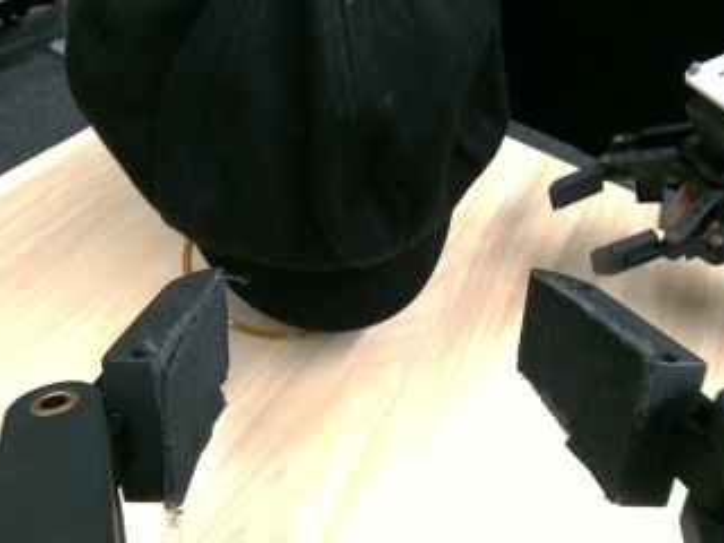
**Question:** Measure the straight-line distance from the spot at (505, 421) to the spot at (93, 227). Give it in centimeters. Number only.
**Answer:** 35

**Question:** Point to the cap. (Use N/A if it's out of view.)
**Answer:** (295, 145)

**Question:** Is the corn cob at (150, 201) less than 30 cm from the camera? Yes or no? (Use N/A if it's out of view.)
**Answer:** N/A

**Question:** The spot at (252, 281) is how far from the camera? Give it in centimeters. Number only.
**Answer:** 28

